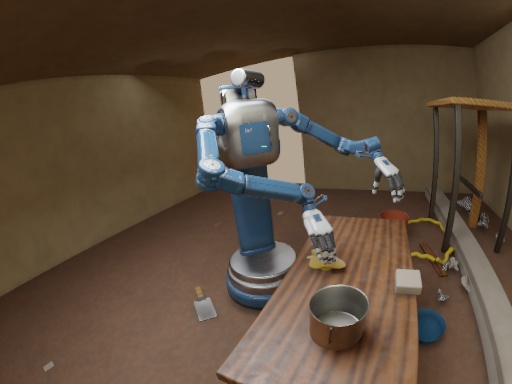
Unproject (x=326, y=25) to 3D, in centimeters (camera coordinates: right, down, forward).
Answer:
(85.4, -201.6, 229.0)

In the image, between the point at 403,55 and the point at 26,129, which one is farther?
the point at 403,55

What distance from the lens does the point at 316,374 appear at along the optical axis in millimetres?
515

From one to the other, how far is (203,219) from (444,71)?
4453mm

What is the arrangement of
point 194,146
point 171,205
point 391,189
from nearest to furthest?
point 391,189, point 171,205, point 194,146

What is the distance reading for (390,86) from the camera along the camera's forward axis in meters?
3.07

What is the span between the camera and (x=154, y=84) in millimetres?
3646

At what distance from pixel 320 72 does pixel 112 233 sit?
421.8cm

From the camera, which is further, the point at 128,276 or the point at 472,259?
the point at 128,276

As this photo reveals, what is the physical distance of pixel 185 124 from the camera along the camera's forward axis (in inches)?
174.30

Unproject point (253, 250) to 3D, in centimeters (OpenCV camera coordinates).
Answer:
(-1.9, 44.6, 177.0)

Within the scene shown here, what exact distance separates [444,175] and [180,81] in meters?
5.11

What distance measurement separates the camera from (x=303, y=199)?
104.6cm

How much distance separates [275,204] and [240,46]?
8.014ft

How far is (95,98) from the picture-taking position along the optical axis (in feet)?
8.89

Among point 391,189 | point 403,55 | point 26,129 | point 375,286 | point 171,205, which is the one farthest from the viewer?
point 171,205

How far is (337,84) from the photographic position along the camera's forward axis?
3.47 m

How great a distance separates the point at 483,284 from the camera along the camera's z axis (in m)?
1.06

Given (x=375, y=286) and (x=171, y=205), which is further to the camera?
(x=171, y=205)

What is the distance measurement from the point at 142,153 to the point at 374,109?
151.71 inches

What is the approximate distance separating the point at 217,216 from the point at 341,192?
2076mm

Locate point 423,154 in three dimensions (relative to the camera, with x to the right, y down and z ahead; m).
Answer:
(2.704, -0.605, 3.132)

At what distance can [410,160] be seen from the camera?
327.2 cm
